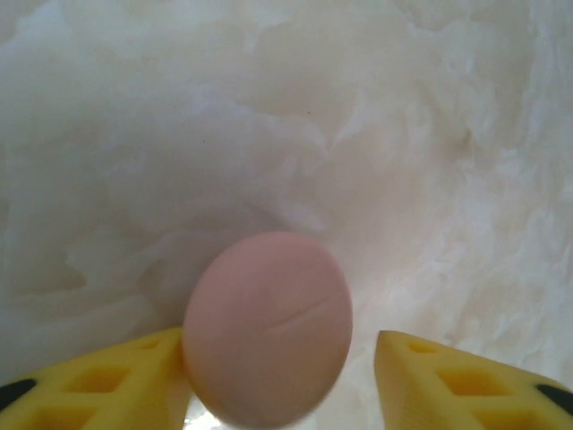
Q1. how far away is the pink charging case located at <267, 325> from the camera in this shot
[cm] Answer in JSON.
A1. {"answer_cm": 8.1}

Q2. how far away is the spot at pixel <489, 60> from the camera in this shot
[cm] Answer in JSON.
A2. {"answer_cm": 15.6}

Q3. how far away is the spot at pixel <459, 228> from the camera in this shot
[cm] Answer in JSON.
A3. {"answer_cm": 14.8}

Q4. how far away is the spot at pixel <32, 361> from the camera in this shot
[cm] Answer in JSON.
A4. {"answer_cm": 7.8}

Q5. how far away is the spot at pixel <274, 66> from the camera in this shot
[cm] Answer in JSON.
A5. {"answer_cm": 10.5}

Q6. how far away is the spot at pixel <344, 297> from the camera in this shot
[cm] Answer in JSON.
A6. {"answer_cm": 9.3}

